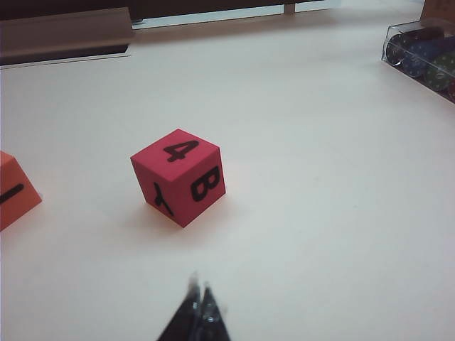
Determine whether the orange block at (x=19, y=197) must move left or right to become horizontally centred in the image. right
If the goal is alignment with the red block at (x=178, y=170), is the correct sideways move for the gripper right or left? left
